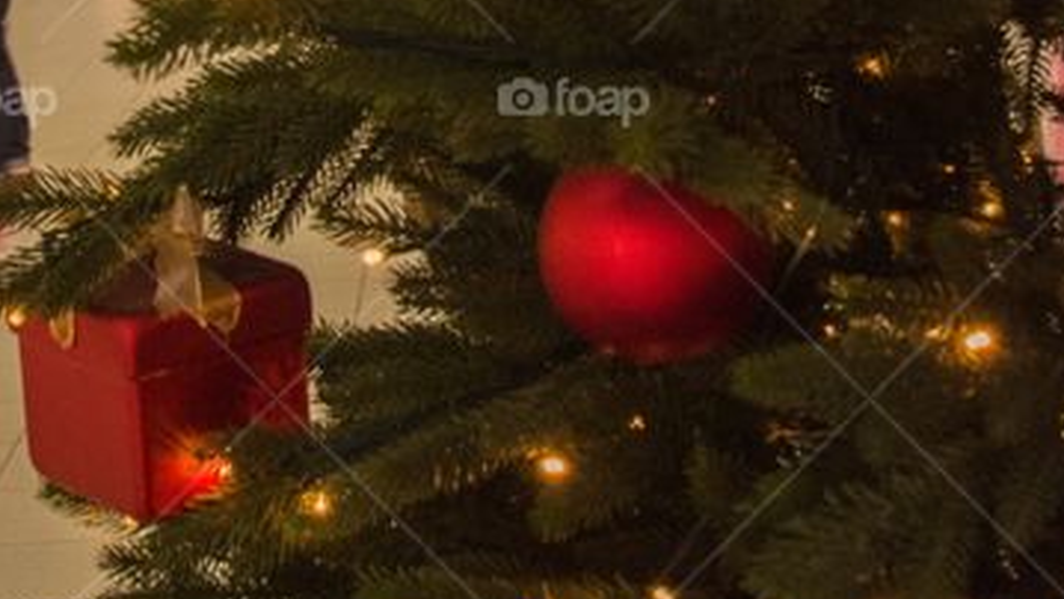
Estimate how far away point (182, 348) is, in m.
1.589
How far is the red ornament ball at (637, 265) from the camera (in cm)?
123.6
